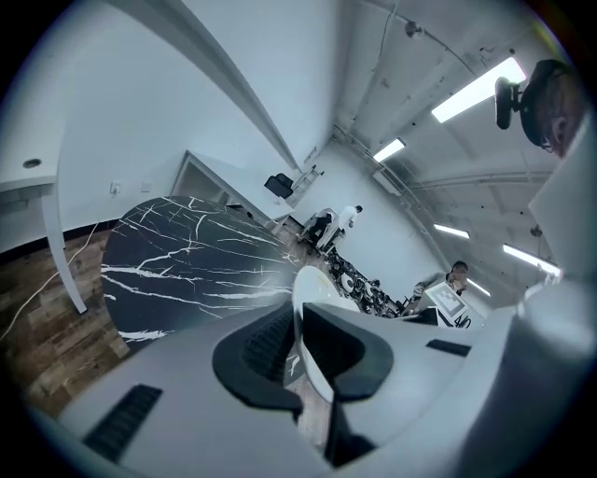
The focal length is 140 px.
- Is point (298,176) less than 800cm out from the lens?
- yes
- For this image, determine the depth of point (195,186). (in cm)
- 121.9cm
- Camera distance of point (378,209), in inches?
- 165.8in
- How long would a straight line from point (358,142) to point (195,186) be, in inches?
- 155.5in
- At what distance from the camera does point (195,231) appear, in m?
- 0.418m
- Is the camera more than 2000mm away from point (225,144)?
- no
